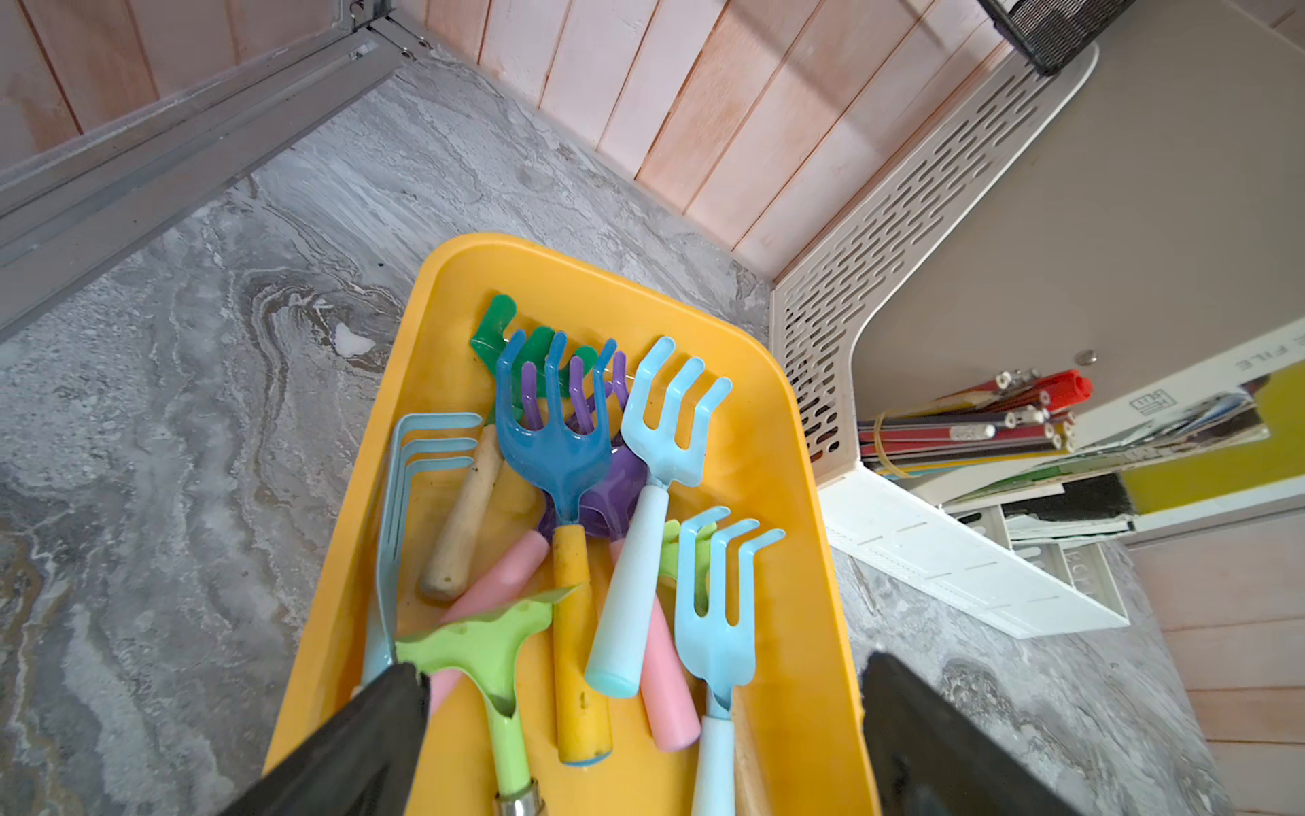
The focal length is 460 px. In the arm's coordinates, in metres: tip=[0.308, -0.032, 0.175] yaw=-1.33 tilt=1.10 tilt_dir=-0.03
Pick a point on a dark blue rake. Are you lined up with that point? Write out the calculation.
Dark blue rake: at (552, 436)
Going straight down, the gripper lands at: (479, 706)
Offset right in the picture ≈ 0.004 m
Offset up in the picture ≈ 0.107 m
Picture right, in the arm's axes = (cos(yaw), sin(yaw)) = (cos(-1.33), sin(-1.33)) = (0.238, -0.971)
Picture up, in the arm's axes = (-sin(yaw), cos(yaw)) = (0.971, 0.238)
Move = offset right · picture right + offset up · picture up = 0.004 · (0.238, -0.971) + 0.107 · (0.971, 0.238) = (0.105, 0.022) m
New position = tip + move = (0.308, -0.032) + (0.105, 0.022) = (0.413, -0.010) m
Length of the move = √(0.105² + 0.022²) = 0.107 m
Lined up (within 0.02 m)? 0.107 ≥ 0.02, so no
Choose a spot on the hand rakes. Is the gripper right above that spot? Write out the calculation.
Hand rakes: at (620, 538)
Going straight down, the gripper lands at: (479, 706)
Offset right in the picture ≈ 0.045 m
Offset up in the picture ≈ 0.067 m
Picture right, in the arm's axes = (cos(yaw), sin(yaw)) = (cos(-1.33), sin(-1.33)) = (0.238, -0.971)
Picture up, in the arm's axes = (-sin(yaw), cos(yaw)) = (0.971, 0.238)
Move = offset right · picture right + offset up · picture up = 0.045 · (0.238, -0.971) + 0.067 · (0.971, 0.238) = (0.076, -0.028) m
New position = tip + move = (0.308, -0.032) + (0.076, -0.028) = (0.384, -0.060) m
Length of the move = √(0.076² + (-0.028)²) = 0.081 m
Lined up (within 0.02 m)? 0.081 ≥ 0.02, so no
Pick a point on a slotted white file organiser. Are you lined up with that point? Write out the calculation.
Slotted white file organiser: at (881, 232)
Going straight down, the gripper lands at: (479, 706)
Offset right in the picture ≈ 0.238 m
Offset up in the picture ≈ 0.313 m
Picture right, in the arm's axes = (cos(yaw), sin(yaw)) = (cos(-1.33), sin(-1.33)) = (0.238, -0.971)
Picture up, in the arm's axes = (-sin(yaw), cos(yaw)) = (0.971, 0.238)
Move = offset right · picture right + offset up · picture up = 0.238 · (0.238, -0.971) + 0.313 · (0.971, 0.238) = (0.361, -0.157) m
New position = tip + move = (0.308, -0.032) + (0.361, -0.157) = (0.669, -0.189) m
Length of the move = √(0.361² + (-0.157)²) = 0.394 m
Lined up (within 0.02 m)? 0.394 ≥ 0.02, so no
